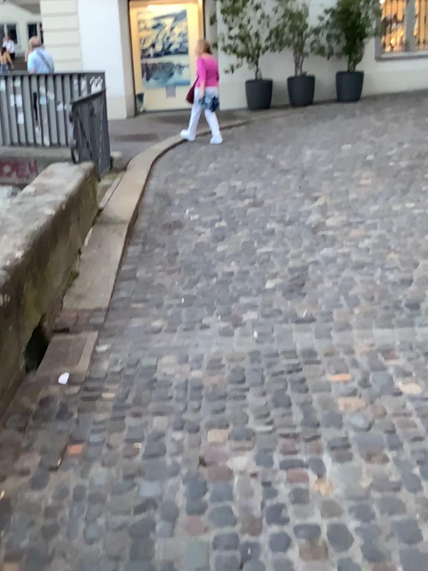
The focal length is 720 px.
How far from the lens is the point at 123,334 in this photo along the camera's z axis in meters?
4.22

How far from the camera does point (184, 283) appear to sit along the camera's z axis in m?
4.99

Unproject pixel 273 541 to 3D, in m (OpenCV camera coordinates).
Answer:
(0.19, 0.82, 2.40)

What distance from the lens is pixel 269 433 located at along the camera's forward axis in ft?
9.97

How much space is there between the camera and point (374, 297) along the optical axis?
4486 mm

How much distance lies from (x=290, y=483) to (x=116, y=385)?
1189 mm

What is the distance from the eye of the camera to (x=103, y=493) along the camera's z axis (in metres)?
2.71

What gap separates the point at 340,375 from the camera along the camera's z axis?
3.50 m

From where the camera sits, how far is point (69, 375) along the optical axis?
3.73m

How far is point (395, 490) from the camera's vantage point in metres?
2.61

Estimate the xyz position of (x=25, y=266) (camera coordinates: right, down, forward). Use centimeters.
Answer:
(-104, -10, 391)

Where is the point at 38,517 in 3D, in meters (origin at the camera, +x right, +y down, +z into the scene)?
(-0.62, 0.82, 2.59)

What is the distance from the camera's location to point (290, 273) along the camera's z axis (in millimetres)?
5020

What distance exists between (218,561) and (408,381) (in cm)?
145
